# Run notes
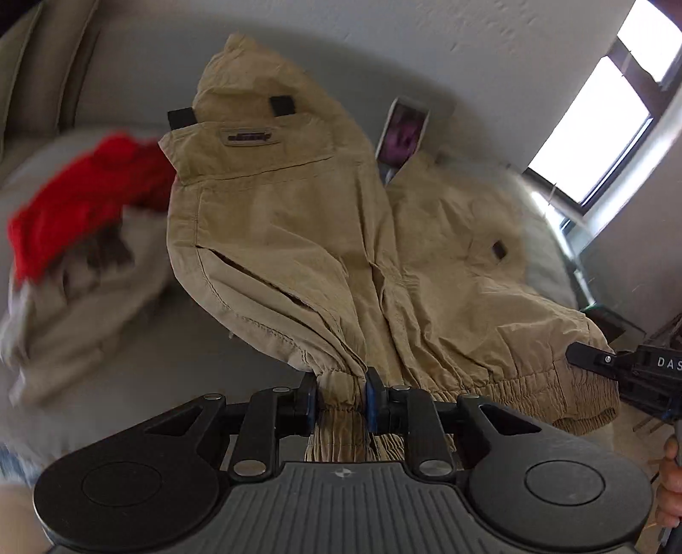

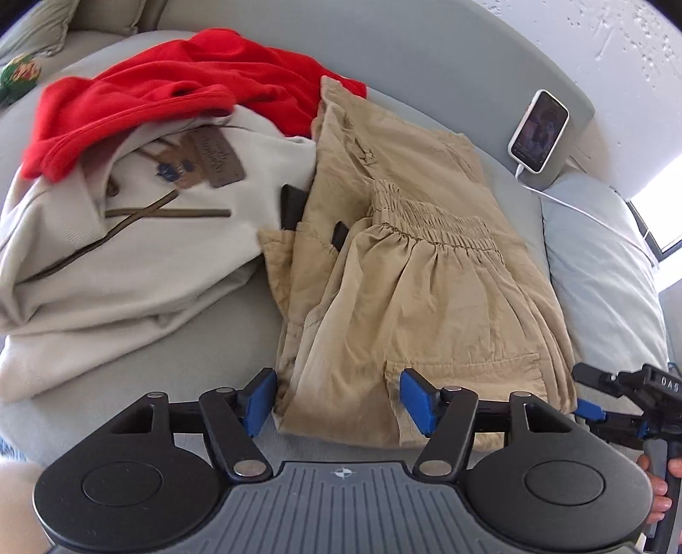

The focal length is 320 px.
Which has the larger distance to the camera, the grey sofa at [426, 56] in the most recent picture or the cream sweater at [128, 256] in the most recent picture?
the grey sofa
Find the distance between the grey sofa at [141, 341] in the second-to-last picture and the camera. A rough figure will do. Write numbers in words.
ten inches
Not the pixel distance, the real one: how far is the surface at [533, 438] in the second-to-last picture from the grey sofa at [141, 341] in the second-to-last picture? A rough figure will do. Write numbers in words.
twelve inches
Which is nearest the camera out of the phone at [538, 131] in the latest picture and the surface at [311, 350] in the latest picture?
the surface at [311, 350] in the latest picture
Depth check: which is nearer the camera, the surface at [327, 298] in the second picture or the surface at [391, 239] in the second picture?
the surface at [327, 298] in the second picture
